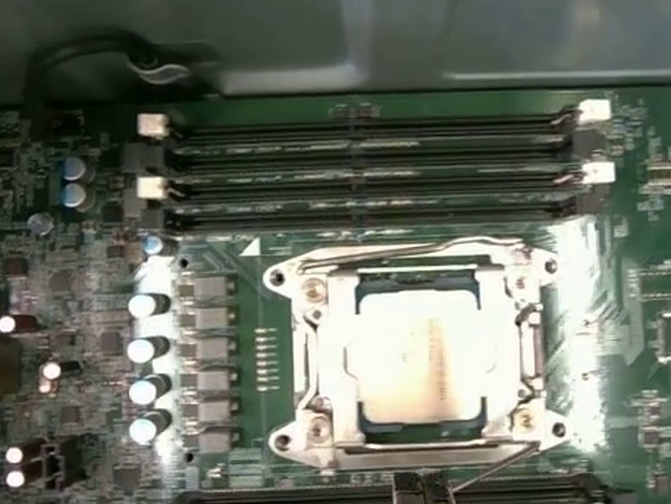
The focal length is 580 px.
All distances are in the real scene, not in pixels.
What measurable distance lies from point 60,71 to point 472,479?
0.612 ft

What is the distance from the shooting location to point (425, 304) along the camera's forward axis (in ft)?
0.623

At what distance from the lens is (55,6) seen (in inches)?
6.02

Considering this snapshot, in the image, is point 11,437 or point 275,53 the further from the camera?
point 11,437

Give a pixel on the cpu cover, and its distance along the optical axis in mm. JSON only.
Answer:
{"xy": [419, 259], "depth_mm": 198}

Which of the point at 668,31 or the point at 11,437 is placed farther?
the point at 11,437

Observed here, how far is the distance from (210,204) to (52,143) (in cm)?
6.1

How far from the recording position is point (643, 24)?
158 millimetres

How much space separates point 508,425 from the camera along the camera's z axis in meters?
0.188

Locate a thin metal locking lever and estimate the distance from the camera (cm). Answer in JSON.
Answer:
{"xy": [486, 472], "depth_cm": 19.1}

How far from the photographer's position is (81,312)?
20.6 centimetres

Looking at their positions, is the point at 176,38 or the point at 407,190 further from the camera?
the point at 407,190

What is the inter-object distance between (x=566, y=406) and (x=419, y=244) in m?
0.075

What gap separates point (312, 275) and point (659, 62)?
135mm

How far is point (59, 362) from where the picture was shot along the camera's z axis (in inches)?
7.67

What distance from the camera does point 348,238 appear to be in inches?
7.90

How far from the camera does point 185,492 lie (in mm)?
197

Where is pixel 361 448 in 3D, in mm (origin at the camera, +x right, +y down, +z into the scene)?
(9, 66, 194)

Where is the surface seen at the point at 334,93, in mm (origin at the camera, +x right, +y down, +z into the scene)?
(0, -56, 208)
